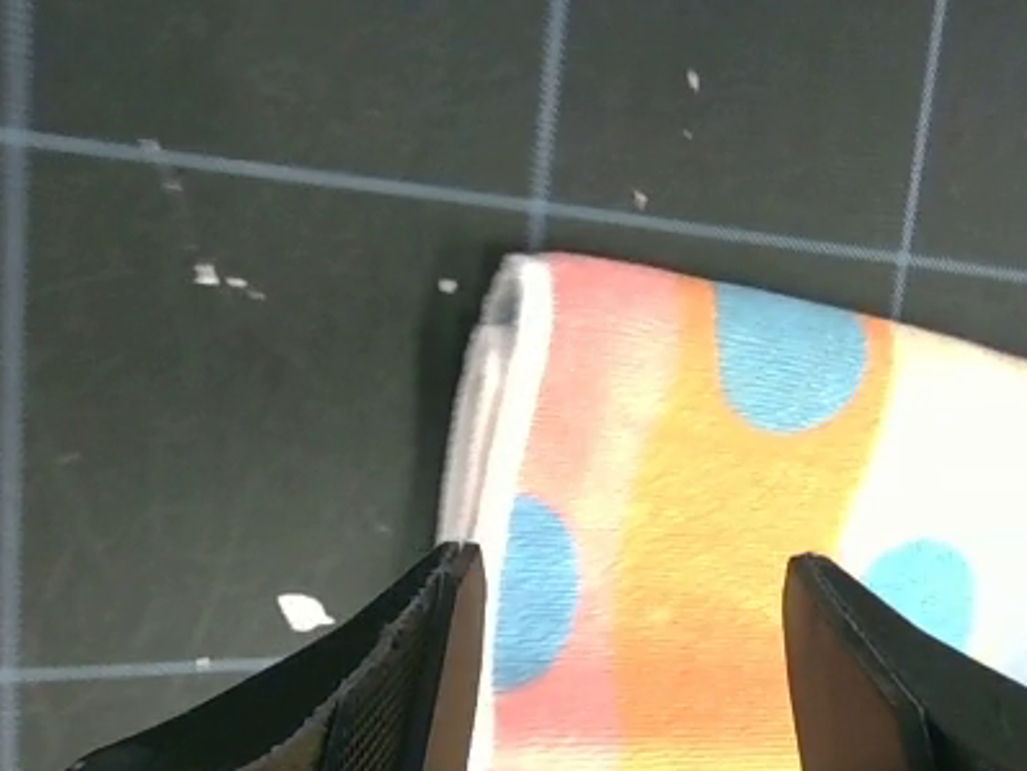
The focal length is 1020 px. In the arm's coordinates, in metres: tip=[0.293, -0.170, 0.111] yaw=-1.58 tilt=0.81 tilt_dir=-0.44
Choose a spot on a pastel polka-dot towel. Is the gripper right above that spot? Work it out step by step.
Pastel polka-dot towel: pixel (667, 434)
Spot straight below the gripper: (491, 487)
Error right in the image ≈ 0.041 m
Error up in the image ≈ 0.009 m
Image right, in the arm's axes = (cos(yaw), sin(yaw)) = (cos(-1.58), sin(-1.58)) = (-0.009, -1.000)
Image up, in the arm's axes = (-sin(yaw), cos(yaw)) = (1.000, -0.009)
Move = error right × image right + error up × image up = 0.041 × (-0.009, -1.000) + 0.009 × (1.000, -0.009) = (0.009, -0.041) m
Goal = tip + move = (0.293, -0.170) + (0.009, -0.041) = (0.302, -0.211) m
Length of the move = √(0.009² + (-0.041)²) = 0.042 m
Lined up (within 0.02 m)? 0.042 ≥ 0.02, so no
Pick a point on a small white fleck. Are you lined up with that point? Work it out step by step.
Small white fleck: pixel (305, 614)
Spot straight below the gripper: (491, 487)
Error right in the image ≈ -0.037 m
Error up in the image ≈ -0.031 m
Image right, in the arm's axes = (cos(yaw), sin(yaw)) = (cos(-1.58), sin(-1.58)) = (-0.009, -1.000)
Image up, in the arm's axes = (-sin(yaw), cos(yaw)) = (1.000, -0.009)
Move = error right × image right + error up × image up = -0.037 × (-0.009, -1.000) + (-0.031) × (1.000, -0.009) = (-0.031, 0.037) m
Goal = tip + move = (0.293, -0.170) + (-0.031, 0.037) = (0.262, -0.133) m
Length of the move = √((-0.031)² + 0.037²) = 0.048 m
Lined up (within 0.02 m)? 0.048 ≥ 0.02, so no
